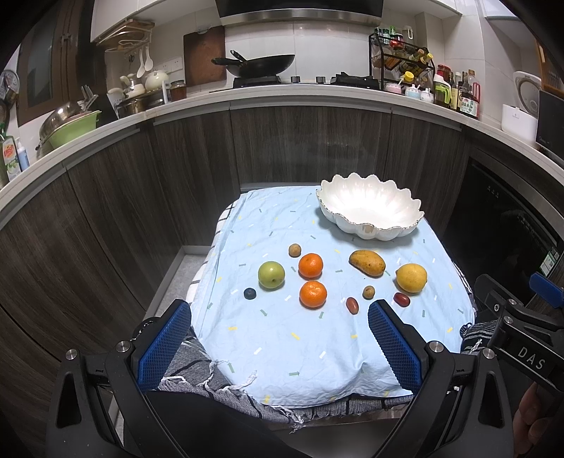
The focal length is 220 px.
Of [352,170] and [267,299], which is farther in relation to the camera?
[352,170]

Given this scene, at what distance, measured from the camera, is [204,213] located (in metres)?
0.97

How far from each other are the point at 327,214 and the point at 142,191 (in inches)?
28.86

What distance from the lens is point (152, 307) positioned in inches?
32.06

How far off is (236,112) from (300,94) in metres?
0.24

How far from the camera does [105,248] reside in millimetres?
552

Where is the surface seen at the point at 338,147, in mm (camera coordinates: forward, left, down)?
(730, -220, -341)

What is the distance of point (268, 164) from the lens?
0.80m

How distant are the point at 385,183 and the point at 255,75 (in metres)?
0.72

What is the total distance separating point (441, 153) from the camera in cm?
66.2

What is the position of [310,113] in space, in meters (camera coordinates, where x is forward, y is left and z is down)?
(0.659, -0.110, -0.440)

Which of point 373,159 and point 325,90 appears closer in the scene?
point 325,90

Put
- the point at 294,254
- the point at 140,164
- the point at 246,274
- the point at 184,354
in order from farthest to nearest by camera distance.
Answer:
the point at 140,164
the point at 294,254
the point at 246,274
the point at 184,354

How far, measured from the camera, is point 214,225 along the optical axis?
39.71 inches

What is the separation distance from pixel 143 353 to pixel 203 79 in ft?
4.66

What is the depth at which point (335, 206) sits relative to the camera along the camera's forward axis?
0.58 metres

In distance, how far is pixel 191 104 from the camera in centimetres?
63.5

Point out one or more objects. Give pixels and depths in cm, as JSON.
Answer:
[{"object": "black wok", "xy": [261, 65], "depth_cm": 70.8}]
